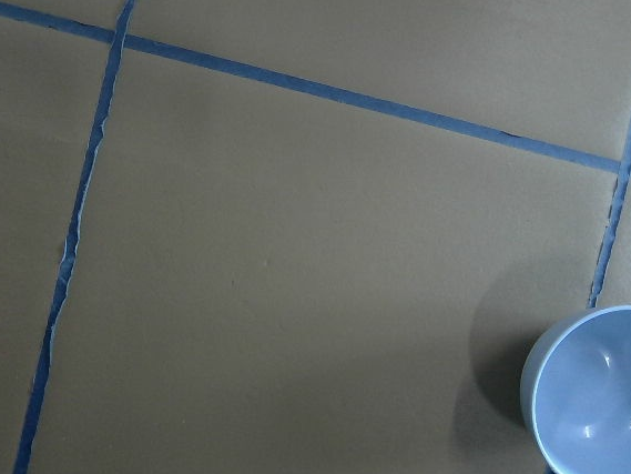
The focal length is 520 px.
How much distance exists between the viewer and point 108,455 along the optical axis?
0.381 meters

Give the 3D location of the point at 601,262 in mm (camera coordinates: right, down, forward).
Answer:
(228, 20, 412)

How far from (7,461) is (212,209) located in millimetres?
237

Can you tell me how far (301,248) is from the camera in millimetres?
389

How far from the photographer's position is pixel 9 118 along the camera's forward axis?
36.8 cm

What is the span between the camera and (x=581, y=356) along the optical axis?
403 mm

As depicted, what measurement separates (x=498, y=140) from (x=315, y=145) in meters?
0.143

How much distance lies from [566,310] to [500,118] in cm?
16.0

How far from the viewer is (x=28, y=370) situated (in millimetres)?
374

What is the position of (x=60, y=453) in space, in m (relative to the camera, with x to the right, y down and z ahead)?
(-0.187, 0.159, 0.378)

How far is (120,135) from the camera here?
0.375 metres

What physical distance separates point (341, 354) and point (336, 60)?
22.3 cm

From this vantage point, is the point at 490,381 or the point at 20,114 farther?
the point at 490,381

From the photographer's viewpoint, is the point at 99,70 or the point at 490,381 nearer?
the point at 99,70

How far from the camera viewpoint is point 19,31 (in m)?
0.366

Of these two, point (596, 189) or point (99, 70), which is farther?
point (596, 189)

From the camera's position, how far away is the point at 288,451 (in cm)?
39.3

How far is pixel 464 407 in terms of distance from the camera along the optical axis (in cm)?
40.5

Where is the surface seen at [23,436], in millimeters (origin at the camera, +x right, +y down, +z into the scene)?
(-213, 146, 375)

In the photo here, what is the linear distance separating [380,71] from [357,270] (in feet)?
0.498

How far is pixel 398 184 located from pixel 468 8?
0.479 ft
